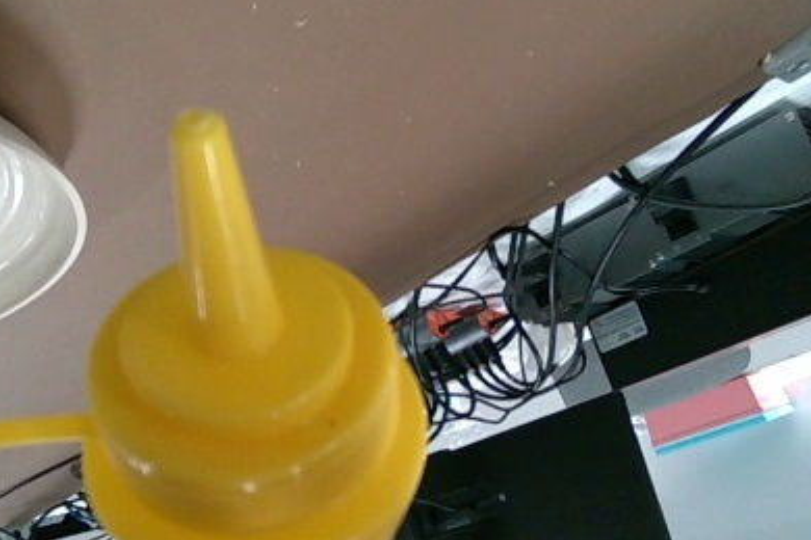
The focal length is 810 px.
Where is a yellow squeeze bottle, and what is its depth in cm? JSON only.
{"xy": [256, 445], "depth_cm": 8.1}
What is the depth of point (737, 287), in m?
0.711
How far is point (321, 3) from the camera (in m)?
0.265
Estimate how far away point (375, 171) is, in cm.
40.5
